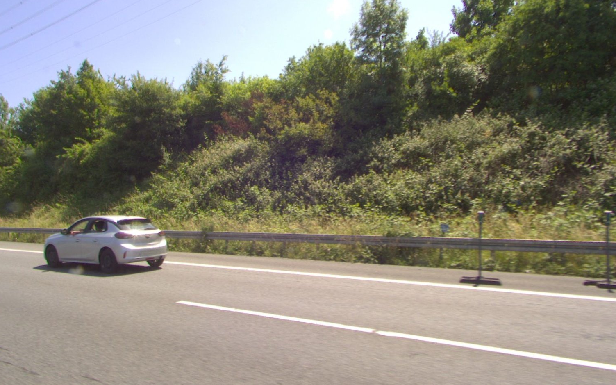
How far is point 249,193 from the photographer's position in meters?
19.9

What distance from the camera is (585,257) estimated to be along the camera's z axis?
34.3 ft

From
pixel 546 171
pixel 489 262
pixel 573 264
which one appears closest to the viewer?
pixel 573 264

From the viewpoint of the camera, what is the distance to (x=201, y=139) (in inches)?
1183

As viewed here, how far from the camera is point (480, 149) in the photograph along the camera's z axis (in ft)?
57.4

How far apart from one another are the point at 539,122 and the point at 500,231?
24.9 feet

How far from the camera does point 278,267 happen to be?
1132 centimetres

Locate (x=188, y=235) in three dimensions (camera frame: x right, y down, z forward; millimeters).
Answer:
(-4996, 1744, 16439)

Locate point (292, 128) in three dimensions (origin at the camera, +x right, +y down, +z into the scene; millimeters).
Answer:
(-856, -3208, 21299)

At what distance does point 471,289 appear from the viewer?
8123 millimetres

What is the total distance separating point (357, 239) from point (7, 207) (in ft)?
103

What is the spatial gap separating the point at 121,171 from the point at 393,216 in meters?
21.3

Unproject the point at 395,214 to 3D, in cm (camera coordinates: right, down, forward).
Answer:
(331, 82, 1558)

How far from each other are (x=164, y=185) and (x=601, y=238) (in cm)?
2148

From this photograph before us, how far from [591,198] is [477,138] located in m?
5.46

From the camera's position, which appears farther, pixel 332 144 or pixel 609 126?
pixel 332 144

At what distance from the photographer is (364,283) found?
881cm

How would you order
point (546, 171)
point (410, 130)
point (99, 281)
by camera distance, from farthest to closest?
point (410, 130)
point (546, 171)
point (99, 281)

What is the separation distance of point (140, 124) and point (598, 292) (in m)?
27.3

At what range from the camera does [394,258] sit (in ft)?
40.3

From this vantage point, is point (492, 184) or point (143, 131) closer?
point (492, 184)

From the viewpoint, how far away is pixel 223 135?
26511 millimetres

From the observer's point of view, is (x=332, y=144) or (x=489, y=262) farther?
(x=332, y=144)
